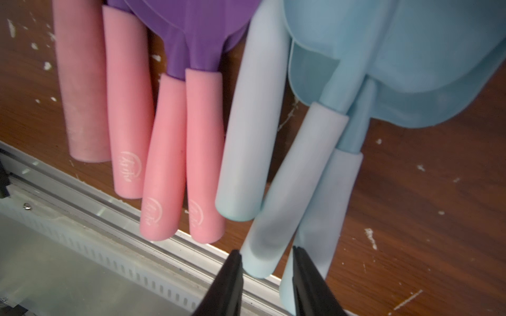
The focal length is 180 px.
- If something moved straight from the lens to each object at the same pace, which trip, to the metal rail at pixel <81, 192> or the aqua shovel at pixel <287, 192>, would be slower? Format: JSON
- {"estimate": "the metal rail"}
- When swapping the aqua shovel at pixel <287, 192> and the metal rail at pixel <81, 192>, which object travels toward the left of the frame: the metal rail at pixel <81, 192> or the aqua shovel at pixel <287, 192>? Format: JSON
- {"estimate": "the aqua shovel"}
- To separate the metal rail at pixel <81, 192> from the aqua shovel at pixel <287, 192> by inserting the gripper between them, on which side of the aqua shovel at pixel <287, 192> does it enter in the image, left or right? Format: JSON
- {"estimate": "left"}
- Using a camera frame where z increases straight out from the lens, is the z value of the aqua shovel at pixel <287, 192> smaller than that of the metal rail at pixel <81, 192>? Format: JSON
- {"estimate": "yes"}
